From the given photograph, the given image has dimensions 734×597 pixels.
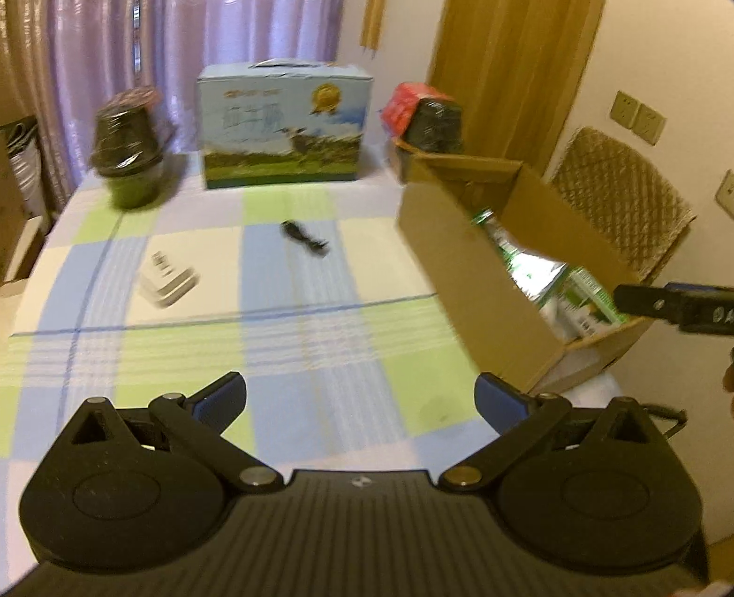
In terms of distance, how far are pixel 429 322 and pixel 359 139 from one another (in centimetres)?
34.1

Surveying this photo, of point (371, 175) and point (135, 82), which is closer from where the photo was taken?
point (371, 175)

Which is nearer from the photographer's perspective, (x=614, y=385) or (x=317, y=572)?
(x=317, y=572)

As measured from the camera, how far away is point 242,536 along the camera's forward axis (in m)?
0.04

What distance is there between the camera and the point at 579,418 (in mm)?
80

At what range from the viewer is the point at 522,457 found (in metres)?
0.07

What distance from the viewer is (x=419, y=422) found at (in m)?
0.33

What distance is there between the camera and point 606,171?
715mm

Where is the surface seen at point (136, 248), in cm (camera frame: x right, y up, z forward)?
(-33.4, 7.1, 42.5)

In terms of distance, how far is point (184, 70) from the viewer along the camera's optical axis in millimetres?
1044

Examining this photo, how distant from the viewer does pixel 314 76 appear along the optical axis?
45.2 centimetres

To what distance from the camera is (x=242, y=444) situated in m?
0.29

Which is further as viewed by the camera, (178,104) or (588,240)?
(178,104)

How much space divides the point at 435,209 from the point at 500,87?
56.6 centimetres

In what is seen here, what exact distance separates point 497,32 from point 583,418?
0.87m

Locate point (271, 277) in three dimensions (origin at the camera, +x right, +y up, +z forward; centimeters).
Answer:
(-12.1, 2.6, 43.5)

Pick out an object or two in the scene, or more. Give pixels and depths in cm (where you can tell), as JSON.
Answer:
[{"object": "black cable", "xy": [305, 236]}, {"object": "white charger", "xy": [169, 281], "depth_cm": 36.6}, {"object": "desk", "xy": [321, 349], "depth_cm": 37.6}]

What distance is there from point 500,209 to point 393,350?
360 mm
